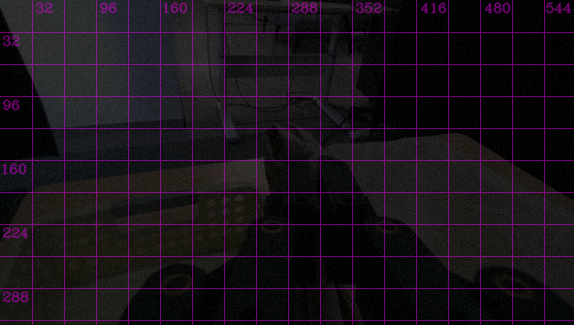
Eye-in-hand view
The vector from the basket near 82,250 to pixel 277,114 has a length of 188 cm.
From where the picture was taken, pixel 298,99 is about 236 cm away.
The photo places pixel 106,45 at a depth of 141 cm.
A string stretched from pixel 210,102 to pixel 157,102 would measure 54 cm.
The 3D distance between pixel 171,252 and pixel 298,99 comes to 214 cm.
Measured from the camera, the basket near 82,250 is 28 cm away.
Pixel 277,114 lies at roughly 210 cm from the camera.
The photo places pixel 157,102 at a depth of 167 cm.
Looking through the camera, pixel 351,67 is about 330 cm away.
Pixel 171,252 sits 32 cm from the camera.
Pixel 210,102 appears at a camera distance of 218 cm.
